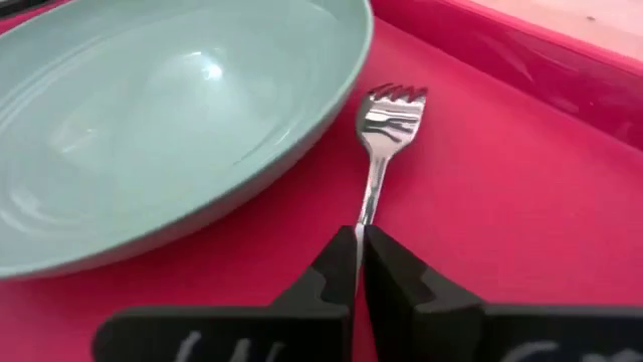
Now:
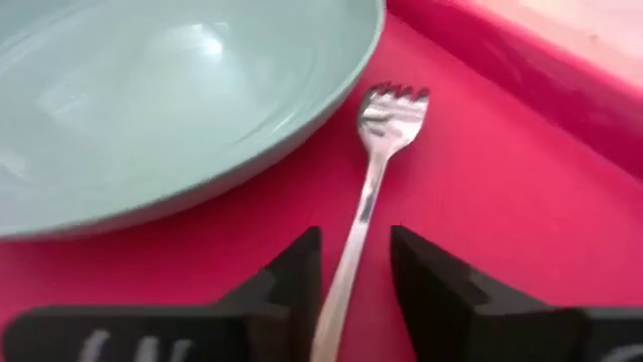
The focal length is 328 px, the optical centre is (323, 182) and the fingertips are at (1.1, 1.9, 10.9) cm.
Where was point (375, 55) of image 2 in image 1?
[368, 60]
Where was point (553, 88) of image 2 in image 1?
[557, 75]
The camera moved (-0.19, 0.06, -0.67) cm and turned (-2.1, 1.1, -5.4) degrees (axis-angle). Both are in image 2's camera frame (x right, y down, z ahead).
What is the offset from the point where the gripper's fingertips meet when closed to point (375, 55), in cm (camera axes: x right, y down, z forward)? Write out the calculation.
In image 1: (368, 60)
Lens distortion: small
Without the rotation = (368, 60) rotated by (2.1, -1.1, 5.4) degrees = (374, 51)
Shift in y = 51 - 55 = -4 px, too small to triangulate
Depth by eye ≈ 18.1 cm
Right of the camera = (x - centre x) * depth / focal length = (375 - 323) * 18.1 / 328 = 2.9 cm
Down from the camera = (y - centre y) * depth / focal length = (55 - 182) * 18.1 / 328 = -7.0 cm
From the fingertips = (right, down, depth) - fingertips = (2.9, -7.0, 18.1) - (1.1, 1.9, 10.9) = (1.8, -8.9, 7.2) cm
Would closing now pinch that exact spot? no
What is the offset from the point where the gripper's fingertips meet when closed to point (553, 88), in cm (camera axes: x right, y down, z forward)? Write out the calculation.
In image 1: (557, 75)
Lens distortion: small
Without the rotation = (557, 75) rotated by (2.1, -1.1, 5.4) degrees = (560, 85)
Shift in x = 560 - 553 = 7 px, too small to triangulate
Depth by eye ≈ 14.5 cm
Right of the camera = (x - centre x) * depth / focal length = (553 - 323) * 14.5 / 328 = 10.2 cm
Down from the camera = (y - centre y) * depth / focal length = (88 - 182) * 14.5 / 328 = -4.2 cm
From the fingertips = (right, down, depth) - fingertips = (10.2, -4.2, 14.5) - (1.1, 1.9, 10.9) = (9.1, -6.1, 3.6) cm
Would closing now pinch that exact spot? no
